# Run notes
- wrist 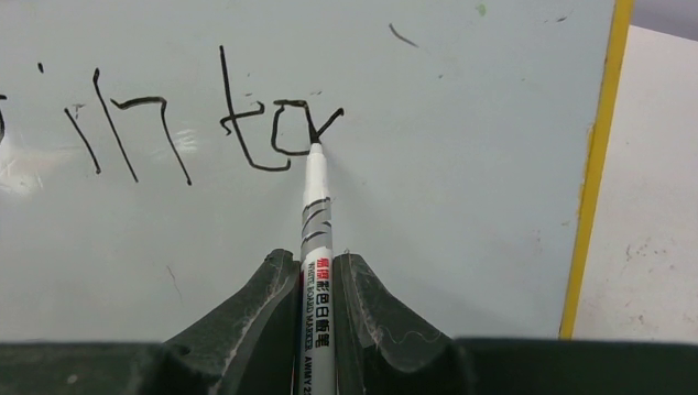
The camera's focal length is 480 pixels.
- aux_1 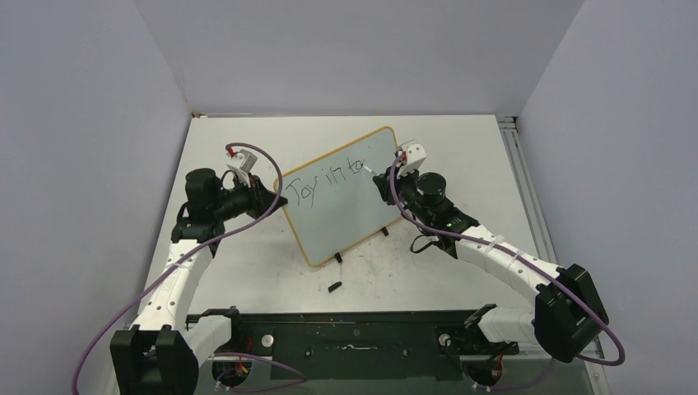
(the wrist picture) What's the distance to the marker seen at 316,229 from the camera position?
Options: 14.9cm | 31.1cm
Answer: 14.9cm
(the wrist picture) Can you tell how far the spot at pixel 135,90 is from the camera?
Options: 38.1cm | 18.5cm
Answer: 18.5cm
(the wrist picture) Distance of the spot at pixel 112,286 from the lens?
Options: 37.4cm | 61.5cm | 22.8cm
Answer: 22.8cm
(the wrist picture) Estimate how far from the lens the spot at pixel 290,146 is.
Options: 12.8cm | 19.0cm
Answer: 19.0cm
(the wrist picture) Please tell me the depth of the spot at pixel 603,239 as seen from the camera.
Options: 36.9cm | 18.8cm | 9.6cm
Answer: 36.9cm
